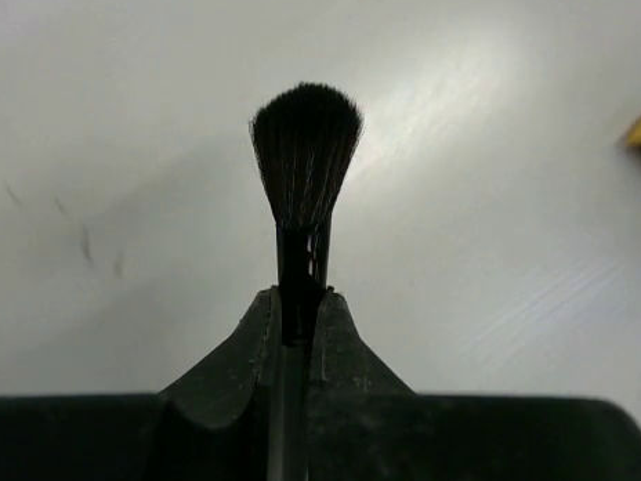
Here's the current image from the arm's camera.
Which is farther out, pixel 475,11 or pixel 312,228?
Pixel 475,11
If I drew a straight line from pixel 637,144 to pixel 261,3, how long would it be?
0.229 m
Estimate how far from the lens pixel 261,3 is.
0.278 m
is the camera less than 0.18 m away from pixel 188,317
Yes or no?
No
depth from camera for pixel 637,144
0.312 m
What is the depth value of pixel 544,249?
0.310 m
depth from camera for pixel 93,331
0.276 m
